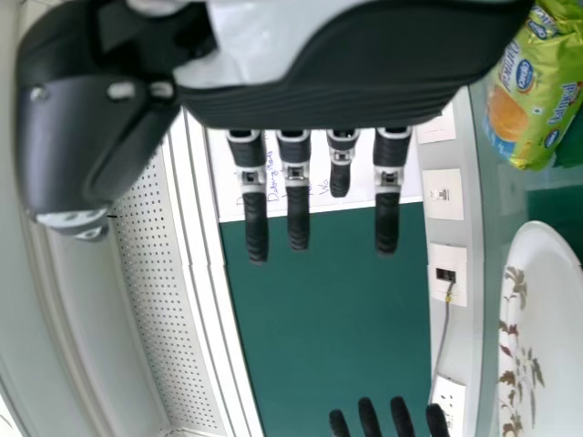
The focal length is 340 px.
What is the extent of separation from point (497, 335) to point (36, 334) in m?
1.013

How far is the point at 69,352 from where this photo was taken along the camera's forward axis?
28.74 inches

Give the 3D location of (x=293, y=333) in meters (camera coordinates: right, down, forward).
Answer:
(-0.041, 0.282, 0.813)

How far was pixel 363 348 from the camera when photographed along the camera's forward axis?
761 millimetres

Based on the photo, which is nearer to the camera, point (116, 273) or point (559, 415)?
point (559, 415)

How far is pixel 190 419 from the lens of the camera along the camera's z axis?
3.282ft

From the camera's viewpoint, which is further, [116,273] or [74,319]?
[116,273]

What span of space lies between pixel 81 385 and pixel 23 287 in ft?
1.038

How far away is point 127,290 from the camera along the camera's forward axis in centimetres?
96.4

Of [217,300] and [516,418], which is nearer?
[516,418]

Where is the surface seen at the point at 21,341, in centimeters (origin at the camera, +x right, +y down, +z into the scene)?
(-68.0, 29.0, 60.1)

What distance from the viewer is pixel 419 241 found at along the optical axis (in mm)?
680

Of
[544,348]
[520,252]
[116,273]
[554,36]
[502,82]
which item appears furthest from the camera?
[116,273]

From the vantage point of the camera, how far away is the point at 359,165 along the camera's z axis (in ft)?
2.286

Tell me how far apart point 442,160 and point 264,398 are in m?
0.766

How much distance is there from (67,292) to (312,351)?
0.654 metres

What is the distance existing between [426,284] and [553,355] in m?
0.467

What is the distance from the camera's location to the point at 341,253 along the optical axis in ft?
2.433

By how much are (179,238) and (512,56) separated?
2.802 ft

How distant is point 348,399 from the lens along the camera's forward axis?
0.798m

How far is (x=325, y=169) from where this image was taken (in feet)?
2.363

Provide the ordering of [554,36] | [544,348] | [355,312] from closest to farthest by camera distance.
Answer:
[554,36]
[544,348]
[355,312]

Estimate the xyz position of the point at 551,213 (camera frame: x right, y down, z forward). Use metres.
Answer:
(0.371, -0.008, 0.455)
